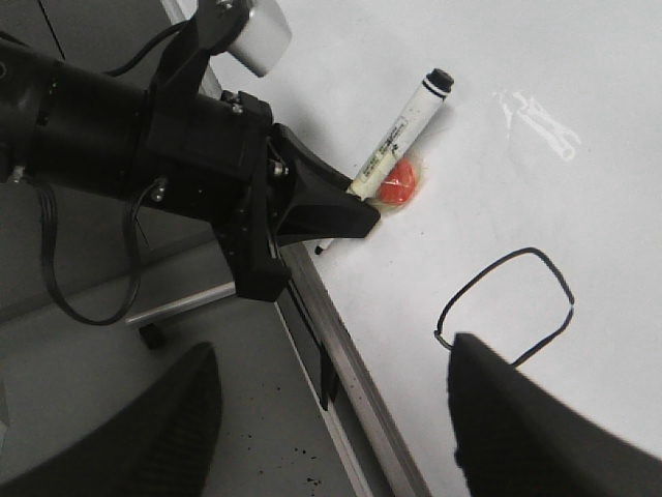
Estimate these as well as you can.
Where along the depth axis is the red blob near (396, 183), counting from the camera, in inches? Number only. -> 11.4
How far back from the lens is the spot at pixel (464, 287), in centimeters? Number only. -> 26.6
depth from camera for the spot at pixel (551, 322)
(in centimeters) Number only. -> 23.3
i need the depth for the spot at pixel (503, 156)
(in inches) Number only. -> 10.2
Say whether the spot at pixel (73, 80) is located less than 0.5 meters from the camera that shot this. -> Yes
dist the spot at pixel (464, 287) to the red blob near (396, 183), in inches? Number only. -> 2.8
